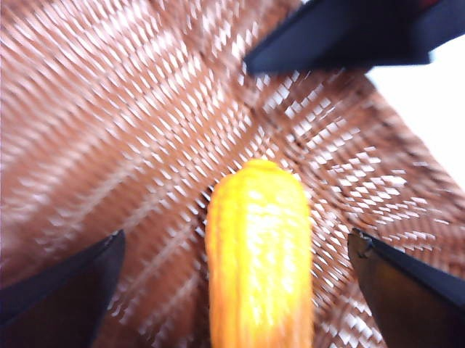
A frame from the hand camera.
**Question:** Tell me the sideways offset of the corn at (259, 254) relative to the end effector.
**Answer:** 0.3 inches right

